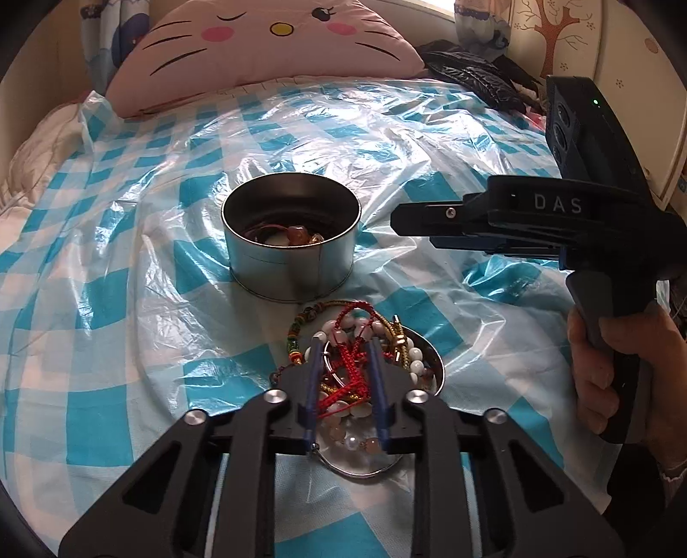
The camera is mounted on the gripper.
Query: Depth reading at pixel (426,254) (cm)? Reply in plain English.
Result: The depth is 21.0 centimeters.
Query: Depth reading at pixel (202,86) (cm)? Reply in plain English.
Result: The depth is 54.9 centimeters.
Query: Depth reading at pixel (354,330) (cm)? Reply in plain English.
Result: The depth is 14.9 centimeters.
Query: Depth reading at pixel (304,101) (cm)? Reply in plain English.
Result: The depth is 51.2 centimeters.
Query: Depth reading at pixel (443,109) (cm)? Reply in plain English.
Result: The depth is 50.0 centimeters.
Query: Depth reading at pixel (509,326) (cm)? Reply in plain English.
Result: The depth is 15.1 centimeters.
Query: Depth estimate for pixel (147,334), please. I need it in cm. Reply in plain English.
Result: Around 13.5 centimeters.
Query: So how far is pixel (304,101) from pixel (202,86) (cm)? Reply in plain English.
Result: About 36.7 centimeters, straight-line.
